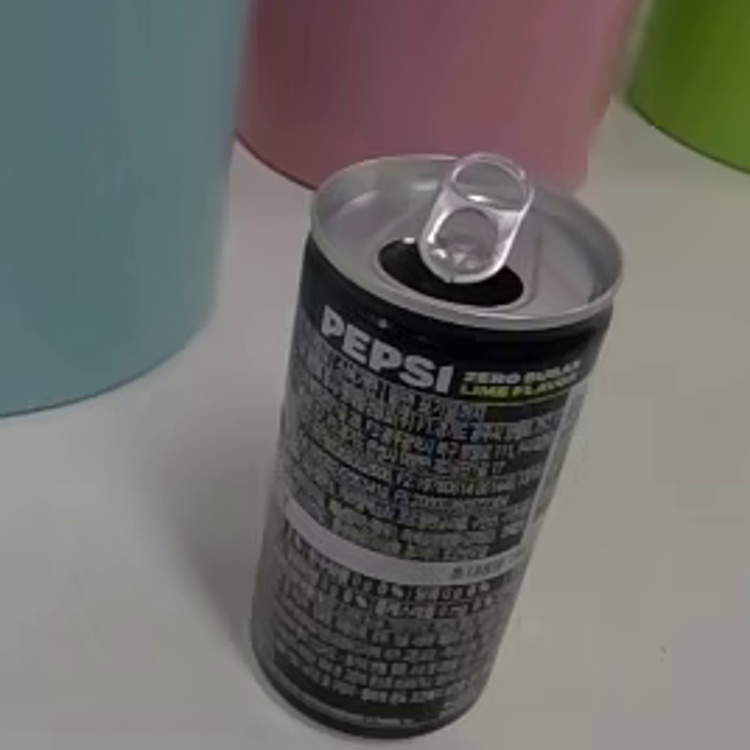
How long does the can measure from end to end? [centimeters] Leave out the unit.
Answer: 11.3
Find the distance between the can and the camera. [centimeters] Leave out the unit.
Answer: 16.6
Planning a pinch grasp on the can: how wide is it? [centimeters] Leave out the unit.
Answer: 4.9
